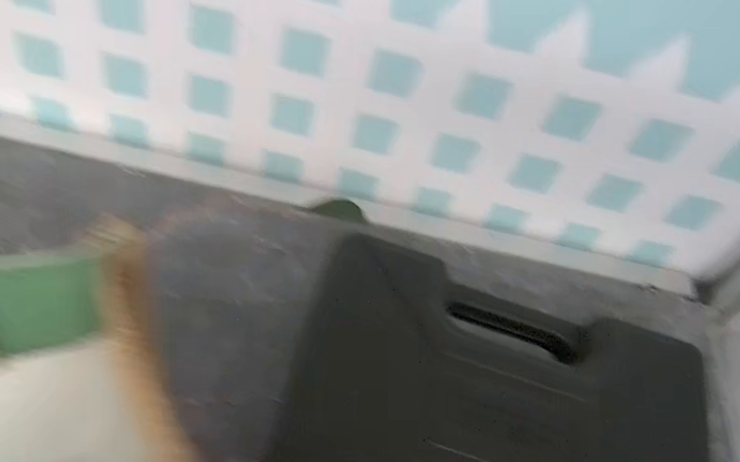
**Checking: how far is point column 253, row 141 from my camera right now?
A: 48.6 cm B: 70.2 cm**
A: 48.6 cm

**What is the direct line distance between point column 526, row 172 and point column 407, row 314?
A: 31.0 cm B: 17.8 cm C: 10.2 cm D: 53.9 cm**
B: 17.8 cm

**Is point column 228, row 62 less than 30 cm out from the lens?
A: Yes B: No**
B: No

**What's the depth to point column 526, row 172?
A: 97.1 cm B: 49.4 cm**
B: 49.4 cm

